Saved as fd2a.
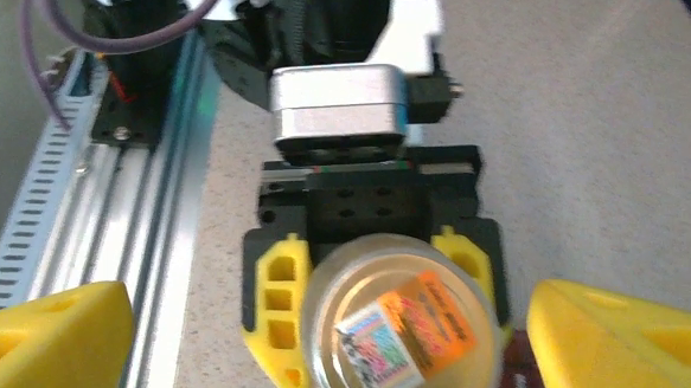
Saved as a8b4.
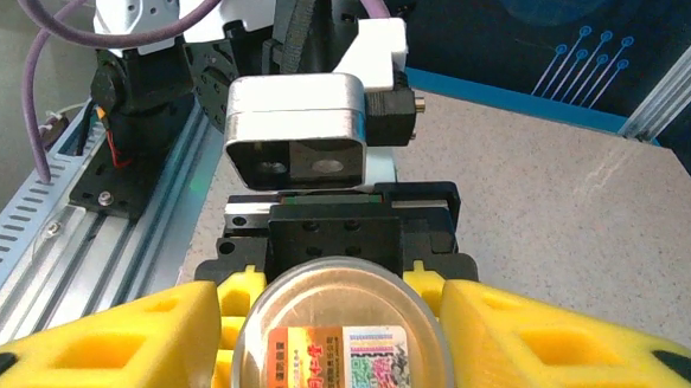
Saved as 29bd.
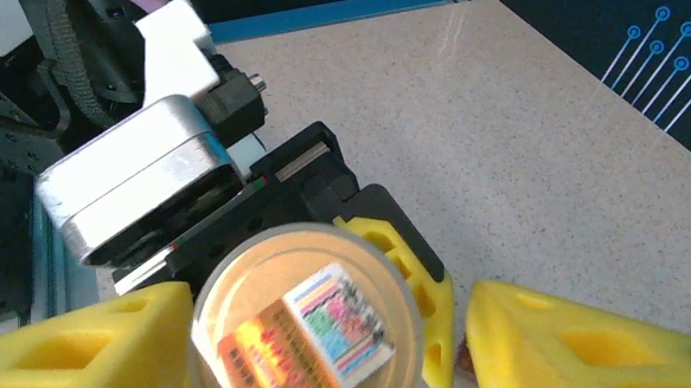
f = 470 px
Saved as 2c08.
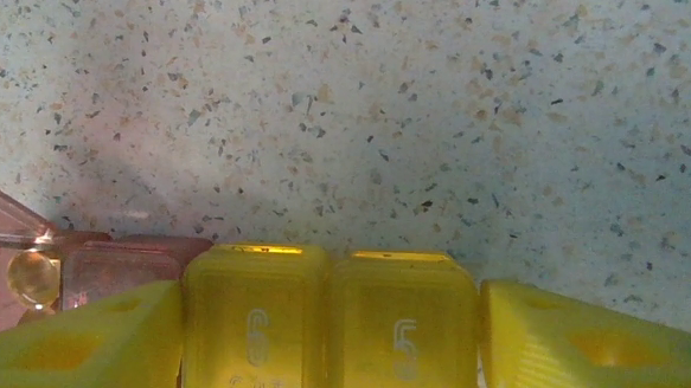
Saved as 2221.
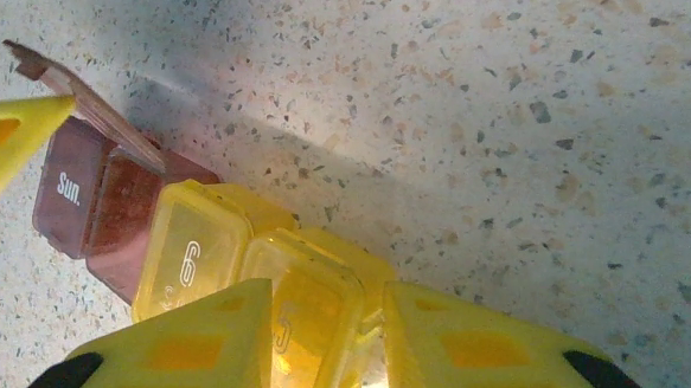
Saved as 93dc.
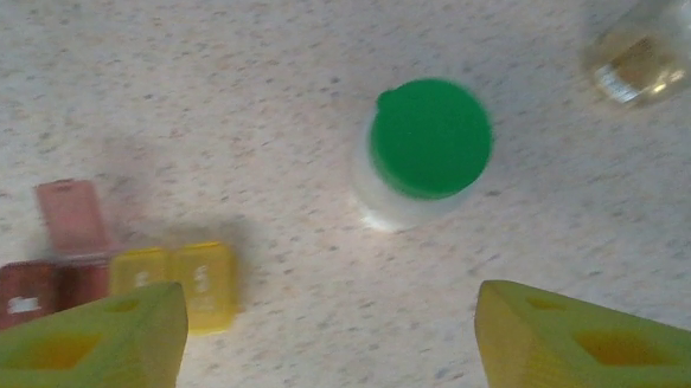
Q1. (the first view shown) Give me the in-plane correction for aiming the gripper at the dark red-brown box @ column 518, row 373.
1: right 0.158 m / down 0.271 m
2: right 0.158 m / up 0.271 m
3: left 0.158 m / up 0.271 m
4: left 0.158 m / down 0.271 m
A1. 1

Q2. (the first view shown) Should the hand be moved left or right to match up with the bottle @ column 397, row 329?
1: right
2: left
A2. 1

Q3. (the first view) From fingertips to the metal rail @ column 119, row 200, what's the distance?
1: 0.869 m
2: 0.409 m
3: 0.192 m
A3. 2

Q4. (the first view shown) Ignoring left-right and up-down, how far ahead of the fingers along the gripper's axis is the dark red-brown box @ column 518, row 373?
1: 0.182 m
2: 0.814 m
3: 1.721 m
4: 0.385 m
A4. 1

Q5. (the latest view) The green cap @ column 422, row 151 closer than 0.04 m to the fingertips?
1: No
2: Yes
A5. 1

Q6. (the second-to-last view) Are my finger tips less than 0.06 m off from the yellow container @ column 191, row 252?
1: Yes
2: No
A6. 1

